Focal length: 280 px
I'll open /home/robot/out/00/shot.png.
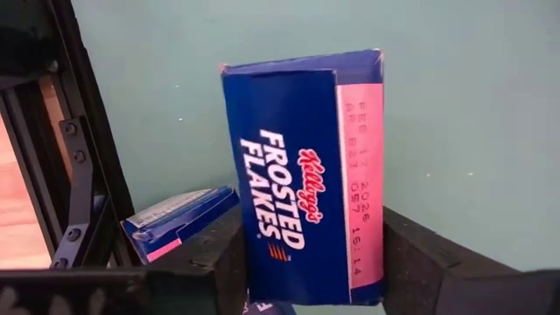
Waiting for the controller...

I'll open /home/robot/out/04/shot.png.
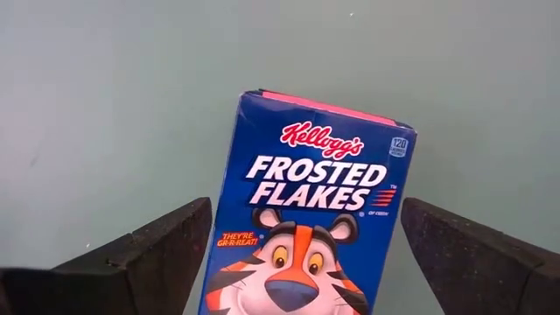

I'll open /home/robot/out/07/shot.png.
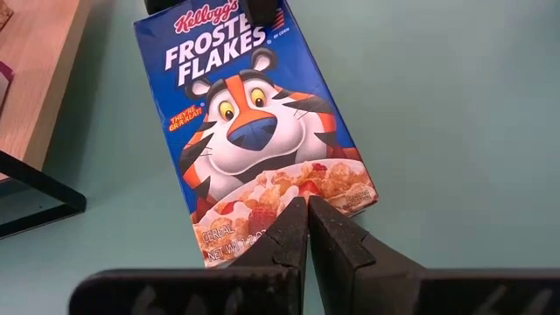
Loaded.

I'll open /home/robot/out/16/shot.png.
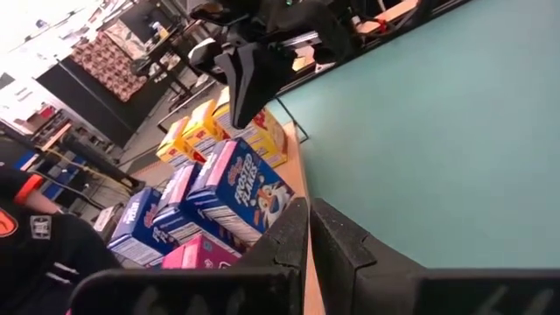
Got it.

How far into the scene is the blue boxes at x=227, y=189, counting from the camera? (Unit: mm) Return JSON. {"estimate_mm": 256}
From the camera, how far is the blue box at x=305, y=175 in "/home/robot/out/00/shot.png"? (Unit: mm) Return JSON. {"estimate_mm": 72}
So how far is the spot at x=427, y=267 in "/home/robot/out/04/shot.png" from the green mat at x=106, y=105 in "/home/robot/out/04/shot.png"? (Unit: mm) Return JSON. {"estimate_mm": 159}
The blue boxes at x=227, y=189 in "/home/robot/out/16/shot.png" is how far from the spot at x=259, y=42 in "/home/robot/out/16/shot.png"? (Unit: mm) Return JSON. {"estimate_mm": 144}
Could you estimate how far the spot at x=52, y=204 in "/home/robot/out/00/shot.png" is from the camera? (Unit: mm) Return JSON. {"estimate_mm": 221}
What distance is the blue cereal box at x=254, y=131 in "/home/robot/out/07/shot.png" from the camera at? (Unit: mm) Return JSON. {"estimate_mm": 123}
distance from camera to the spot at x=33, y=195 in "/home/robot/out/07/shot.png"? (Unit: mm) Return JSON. {"estimate_mm": 177}
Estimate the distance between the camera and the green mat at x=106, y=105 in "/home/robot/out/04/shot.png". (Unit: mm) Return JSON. {"estimate_mm": 143}
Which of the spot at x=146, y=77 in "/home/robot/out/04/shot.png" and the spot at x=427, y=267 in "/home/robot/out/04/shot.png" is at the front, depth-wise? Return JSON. {"estimate": "spot at x=427, y=267 in \"/home/robot/out/04/shot.png\""}
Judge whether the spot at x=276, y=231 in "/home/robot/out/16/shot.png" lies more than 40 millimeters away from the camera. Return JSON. {"estimate": true}
